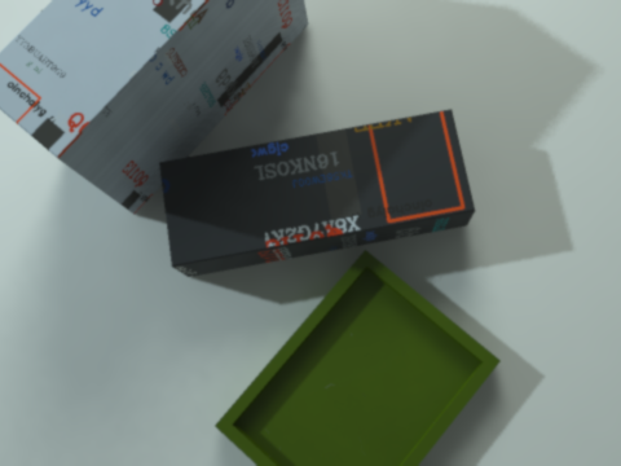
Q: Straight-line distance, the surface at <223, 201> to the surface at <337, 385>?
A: about 117 mm
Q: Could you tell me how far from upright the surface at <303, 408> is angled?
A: about 90 deg
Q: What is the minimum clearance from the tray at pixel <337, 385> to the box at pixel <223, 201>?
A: about 6 mm
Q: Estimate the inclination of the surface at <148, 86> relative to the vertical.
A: about 0 deg
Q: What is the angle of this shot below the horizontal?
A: about 76 deg
